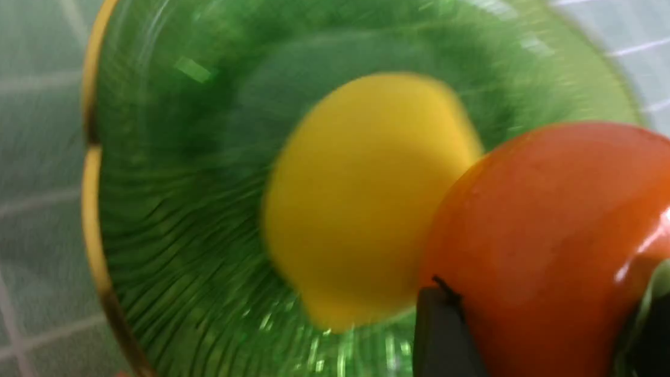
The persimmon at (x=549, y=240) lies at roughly 4 inches from the camera.
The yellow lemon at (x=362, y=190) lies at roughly 8 inches from the camera.
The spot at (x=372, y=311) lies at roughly 8 inches from the camera.
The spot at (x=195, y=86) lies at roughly 8 inches from the camera.
